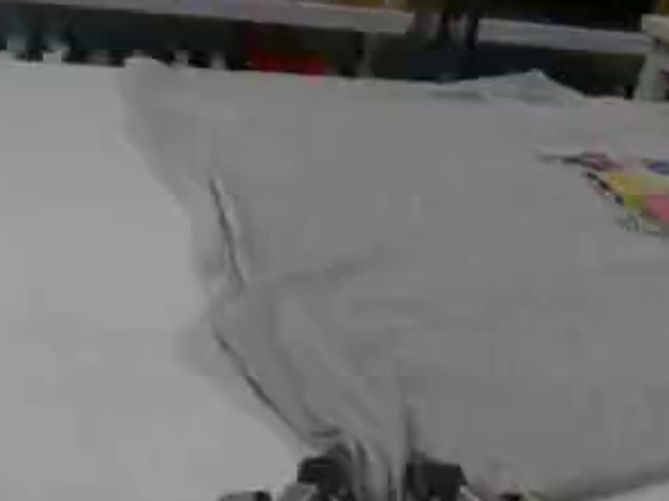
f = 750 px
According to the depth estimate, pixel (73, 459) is 0.22 m from the camera.
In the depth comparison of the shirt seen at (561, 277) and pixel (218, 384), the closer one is pixel (218, 384).
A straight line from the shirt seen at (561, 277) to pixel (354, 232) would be 0.10 m long.
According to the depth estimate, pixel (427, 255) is 0.36 m from the camera.
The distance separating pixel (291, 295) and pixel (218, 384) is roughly 0.06 m.
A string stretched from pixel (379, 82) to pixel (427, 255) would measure 0.32 m.
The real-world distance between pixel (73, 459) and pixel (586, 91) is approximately 1.66 m.
